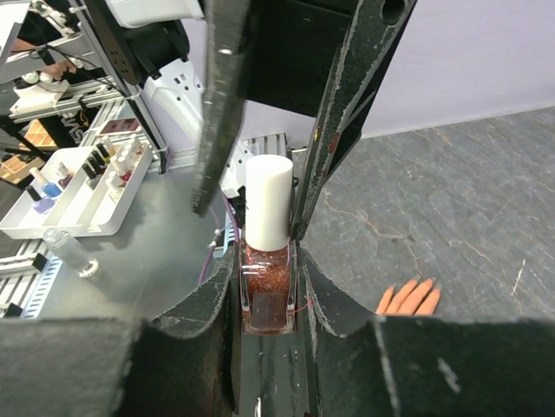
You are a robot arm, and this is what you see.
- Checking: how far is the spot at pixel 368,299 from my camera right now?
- Roughly 50.5 centimetres.
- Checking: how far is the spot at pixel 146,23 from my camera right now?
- Roughly 37.3 centimetres.
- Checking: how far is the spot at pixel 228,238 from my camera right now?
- Roughly 63.6 centimetres.
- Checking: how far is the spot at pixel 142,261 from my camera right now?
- Roughly 63.8 centimetres.
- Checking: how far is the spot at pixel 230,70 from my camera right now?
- Roughly 11.6 centimetres.
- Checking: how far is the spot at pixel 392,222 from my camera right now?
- Roughly 58.8 centimetres.
